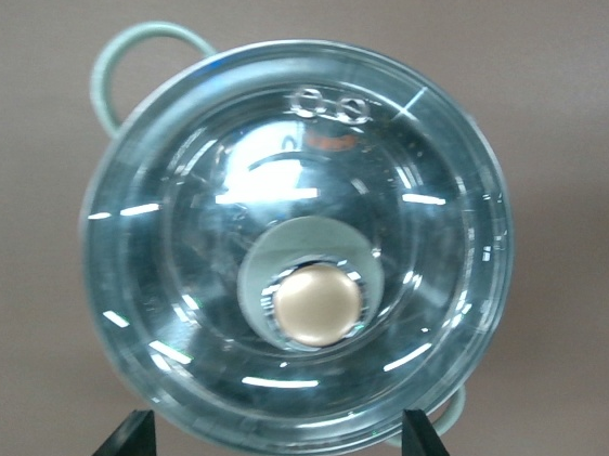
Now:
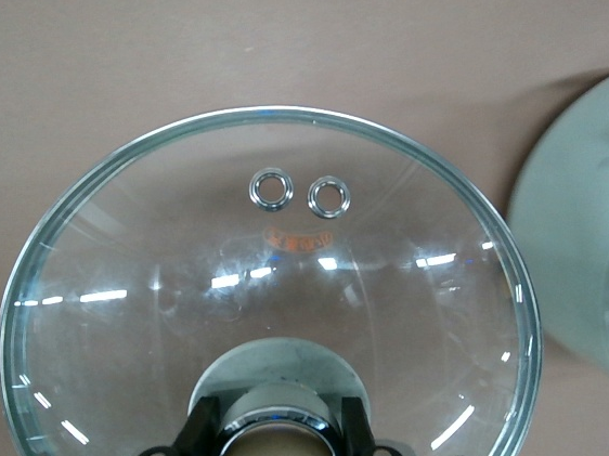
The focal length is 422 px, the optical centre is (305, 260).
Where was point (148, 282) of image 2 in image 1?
out of view
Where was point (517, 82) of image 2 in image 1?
hidden
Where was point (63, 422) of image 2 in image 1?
out of view
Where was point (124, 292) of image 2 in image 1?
out of view
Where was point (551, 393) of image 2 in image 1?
hidden
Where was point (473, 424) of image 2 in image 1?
out of view
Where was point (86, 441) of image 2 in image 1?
out of view
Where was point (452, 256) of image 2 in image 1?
out of view
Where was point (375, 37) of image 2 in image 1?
out of view
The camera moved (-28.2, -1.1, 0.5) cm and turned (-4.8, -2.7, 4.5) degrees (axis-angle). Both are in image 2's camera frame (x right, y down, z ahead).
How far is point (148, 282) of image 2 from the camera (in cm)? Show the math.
Same point in image 1: out of view, so can't triangulate
Depth by eye: about 23.5 cm
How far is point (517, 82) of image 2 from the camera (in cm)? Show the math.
Same point in image 1: hidden, so can't triangulate
Depth by eye: about 32.2 cm
